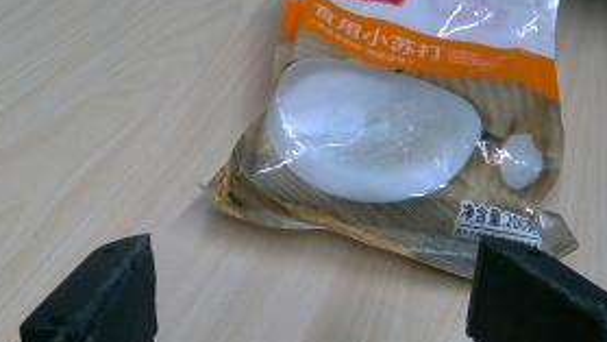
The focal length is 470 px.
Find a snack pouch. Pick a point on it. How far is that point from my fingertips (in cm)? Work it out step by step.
Where the fingertips would meet: pixel (312, 266), depth ≈ 11.4 cm
Snack pouch: pixel (399, 153), depth ≈ 19.1 cm
Ahead = object depth - fingertip depth = 19.1 - 11.4 = 7.7 cm
Right of the fingertips ≈ 4.2 cm
Down from the fingertips ≈ -4.1 cm
Total distance = √(ahead² + right² + down²) = √(7.7² + 4.2² + (-4.1)²) = 9.7 cm
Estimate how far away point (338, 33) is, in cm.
24.1
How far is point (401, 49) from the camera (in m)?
0.25
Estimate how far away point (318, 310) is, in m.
0.18
